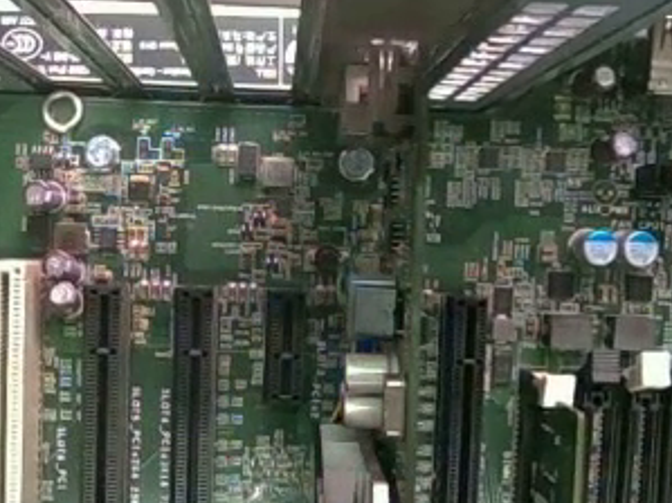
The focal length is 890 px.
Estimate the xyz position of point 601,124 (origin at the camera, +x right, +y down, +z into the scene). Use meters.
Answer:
(0.062, -0.029, 0.209)

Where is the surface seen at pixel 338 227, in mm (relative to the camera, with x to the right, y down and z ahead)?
(0, -5, 205)

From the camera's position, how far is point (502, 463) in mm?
208

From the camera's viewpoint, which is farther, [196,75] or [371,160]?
[371,160]

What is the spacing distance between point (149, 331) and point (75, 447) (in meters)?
0.032

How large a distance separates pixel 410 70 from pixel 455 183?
0.160ft

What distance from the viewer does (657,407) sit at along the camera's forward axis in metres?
0.200

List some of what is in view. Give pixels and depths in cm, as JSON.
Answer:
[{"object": "perforated metal brackets", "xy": [495, 52], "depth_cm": 14.4}]

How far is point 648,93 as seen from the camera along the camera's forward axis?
0.646 ft

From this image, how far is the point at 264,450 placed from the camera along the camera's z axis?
20.4 centimetres

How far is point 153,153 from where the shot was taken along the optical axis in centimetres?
20.2

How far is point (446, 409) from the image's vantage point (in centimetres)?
20.5

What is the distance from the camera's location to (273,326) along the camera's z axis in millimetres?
202

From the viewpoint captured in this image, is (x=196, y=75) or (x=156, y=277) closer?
(x=196, y=75)

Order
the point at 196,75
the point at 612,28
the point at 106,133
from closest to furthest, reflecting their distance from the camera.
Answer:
the point at 612,28 < the point at 196,75 < the point at 106,133

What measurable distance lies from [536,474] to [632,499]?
1.05 inches

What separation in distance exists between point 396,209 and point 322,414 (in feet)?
0.166

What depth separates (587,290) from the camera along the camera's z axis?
8.24 inches
